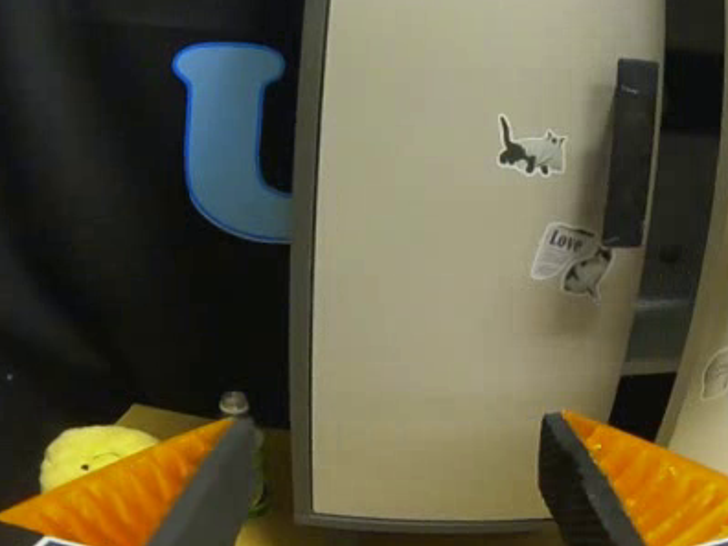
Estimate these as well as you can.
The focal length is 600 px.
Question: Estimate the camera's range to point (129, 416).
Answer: 94.3 cm

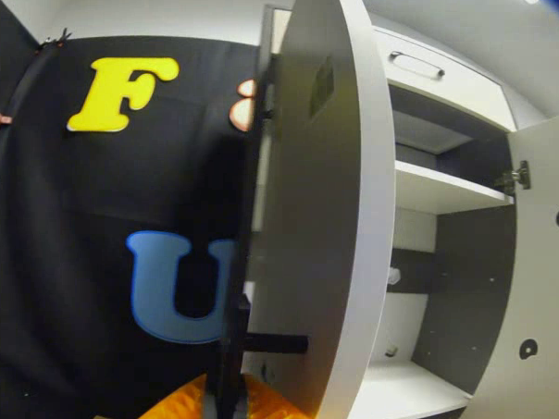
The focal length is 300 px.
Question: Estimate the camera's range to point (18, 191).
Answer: 56.1 cm

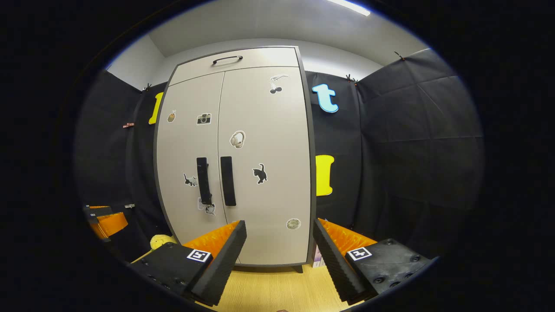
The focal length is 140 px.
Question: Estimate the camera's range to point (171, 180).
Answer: 35.7 cm

